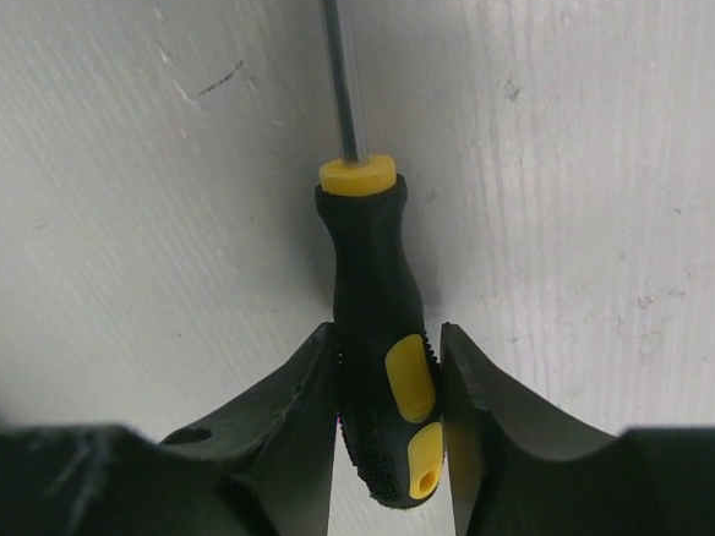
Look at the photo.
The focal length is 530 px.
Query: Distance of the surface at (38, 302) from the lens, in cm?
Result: It's about 15.9 cm away.
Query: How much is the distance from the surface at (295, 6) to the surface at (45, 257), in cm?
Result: That's roughly 9.6 cm.
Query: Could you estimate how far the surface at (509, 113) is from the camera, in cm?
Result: The camera is 12.3 cm from the surface at (509, 113).
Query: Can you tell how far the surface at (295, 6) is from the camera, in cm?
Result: It's 11.2 cm away.
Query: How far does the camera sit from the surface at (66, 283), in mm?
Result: 155 mm from the camera.
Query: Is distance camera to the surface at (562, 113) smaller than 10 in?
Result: yes
